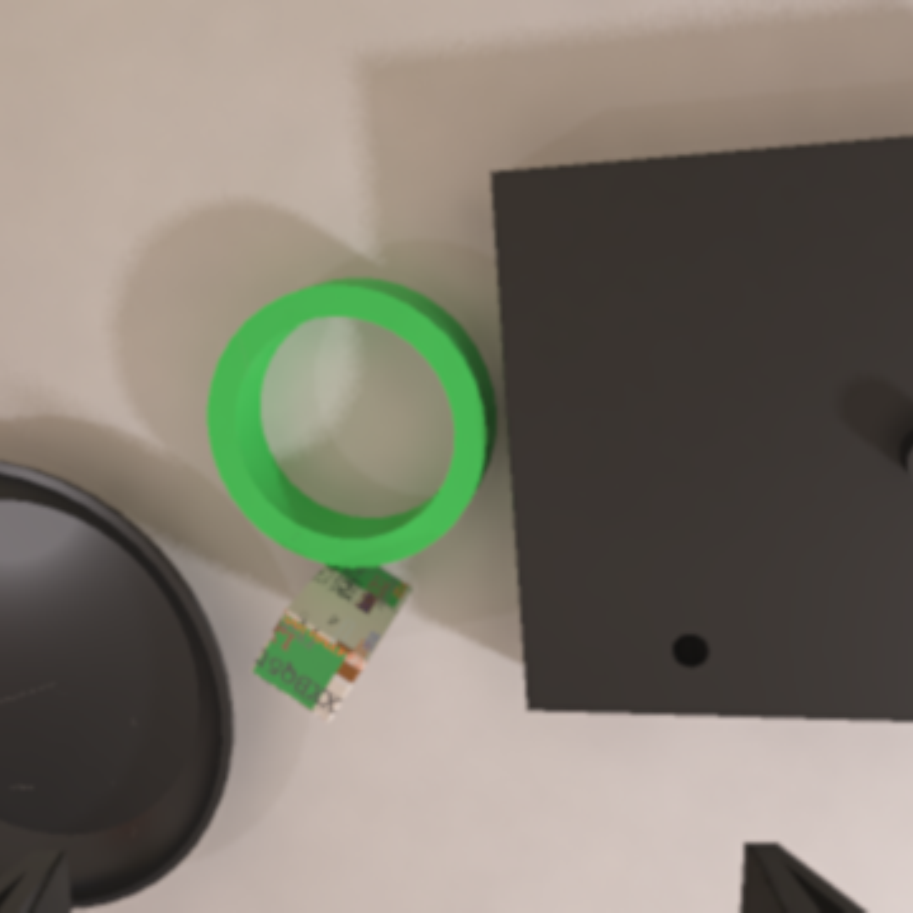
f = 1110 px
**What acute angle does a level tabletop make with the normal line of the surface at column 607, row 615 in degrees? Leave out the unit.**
90

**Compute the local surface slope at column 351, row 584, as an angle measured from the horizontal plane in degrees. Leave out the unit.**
90

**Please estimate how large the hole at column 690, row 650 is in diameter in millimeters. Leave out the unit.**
12

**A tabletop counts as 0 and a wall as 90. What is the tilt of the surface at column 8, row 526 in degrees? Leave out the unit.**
0

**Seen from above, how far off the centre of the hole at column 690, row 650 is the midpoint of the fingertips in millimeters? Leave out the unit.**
73

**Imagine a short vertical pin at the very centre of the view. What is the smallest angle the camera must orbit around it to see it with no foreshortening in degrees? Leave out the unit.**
71

